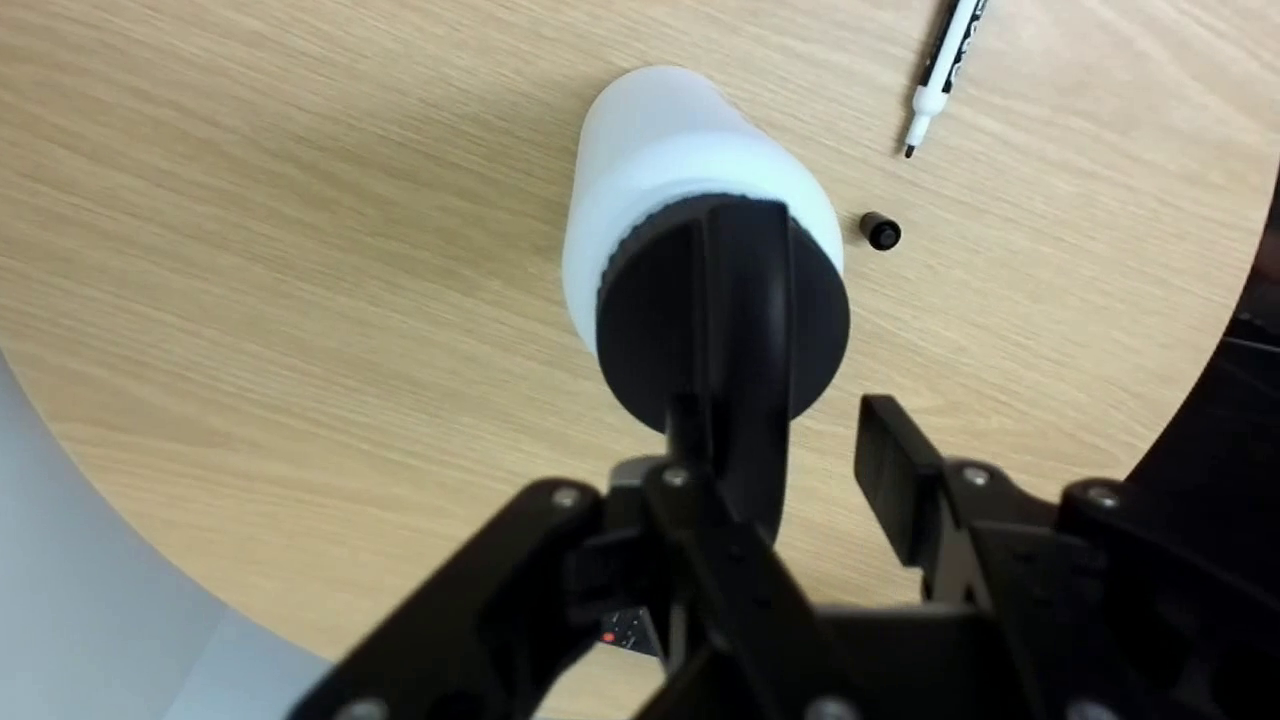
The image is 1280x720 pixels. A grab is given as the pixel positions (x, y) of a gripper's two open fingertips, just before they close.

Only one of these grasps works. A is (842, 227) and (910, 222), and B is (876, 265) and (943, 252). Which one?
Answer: A

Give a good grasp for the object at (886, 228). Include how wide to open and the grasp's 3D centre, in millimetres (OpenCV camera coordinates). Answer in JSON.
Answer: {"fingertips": [[852, 253], [899, 201]], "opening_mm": 39, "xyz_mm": [134, -79, 428]}

